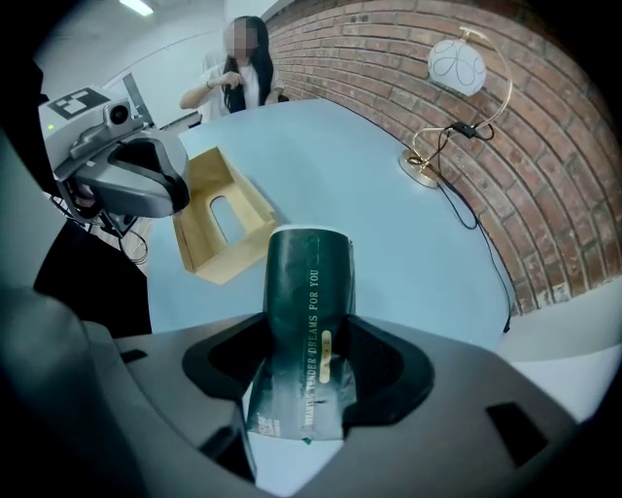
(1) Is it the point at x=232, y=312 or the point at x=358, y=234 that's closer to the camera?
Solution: the point at x=232, y=312
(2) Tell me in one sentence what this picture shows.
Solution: It shows a gripper holding a dark green package over a light blue table with a tan box and a lamp on it, while a person is at the far end.
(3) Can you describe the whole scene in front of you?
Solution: My gripper is holding a dark green package with pale lettering over a light blue table. An open tan box and a lamp with a round white shade are on the table, and another robot gripper is on the left. A person with long dark hair is at the far end, and a brick wall runs along the right.
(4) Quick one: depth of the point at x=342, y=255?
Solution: 10.1 cm
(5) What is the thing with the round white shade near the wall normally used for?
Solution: It is a lamp, normally used to give light.
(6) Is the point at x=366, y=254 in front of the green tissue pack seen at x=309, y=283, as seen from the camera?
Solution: no
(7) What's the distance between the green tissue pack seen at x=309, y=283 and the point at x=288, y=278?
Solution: 1.4 cm
